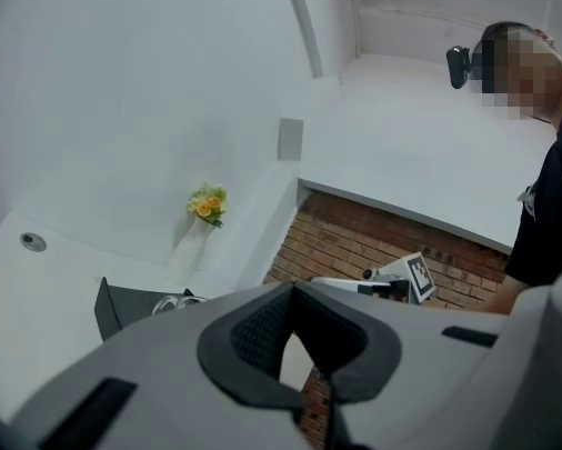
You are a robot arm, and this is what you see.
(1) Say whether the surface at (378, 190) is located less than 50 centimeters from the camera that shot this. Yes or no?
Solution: No.
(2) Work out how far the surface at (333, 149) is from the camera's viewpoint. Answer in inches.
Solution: 32.8 inches or so.
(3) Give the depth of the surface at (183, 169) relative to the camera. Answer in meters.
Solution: Somewhere near 0.508 meters.
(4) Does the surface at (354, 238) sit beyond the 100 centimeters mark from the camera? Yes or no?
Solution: No.
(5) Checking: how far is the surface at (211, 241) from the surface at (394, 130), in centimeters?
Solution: Close to 112.3 centimeters.
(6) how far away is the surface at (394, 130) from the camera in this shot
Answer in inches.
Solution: 28.7 inches, roughly.
